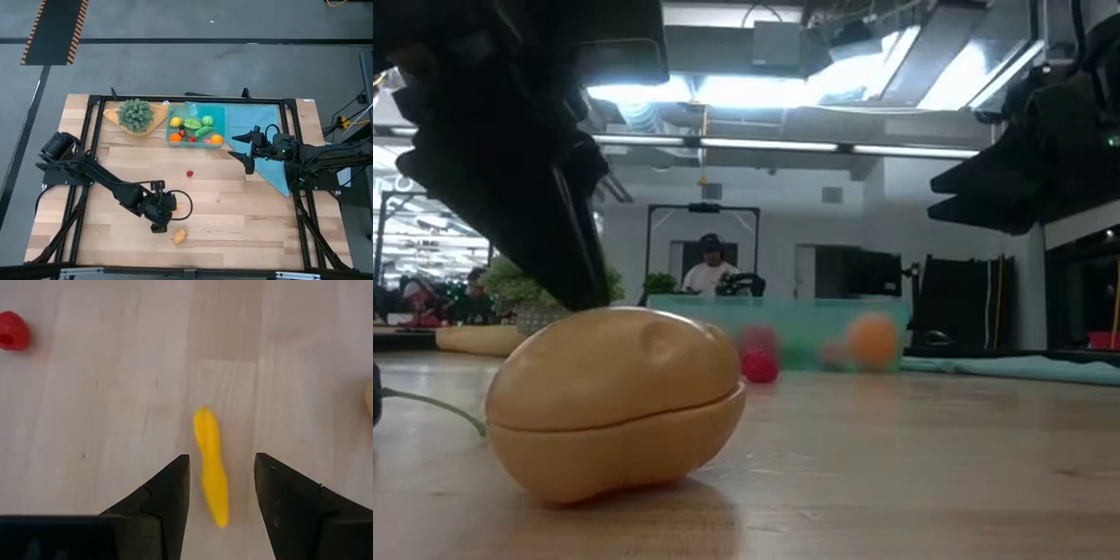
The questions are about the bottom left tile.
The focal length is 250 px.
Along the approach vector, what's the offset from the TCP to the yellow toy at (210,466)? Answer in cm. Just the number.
3.2

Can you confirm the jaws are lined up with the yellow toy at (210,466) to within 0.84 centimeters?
No

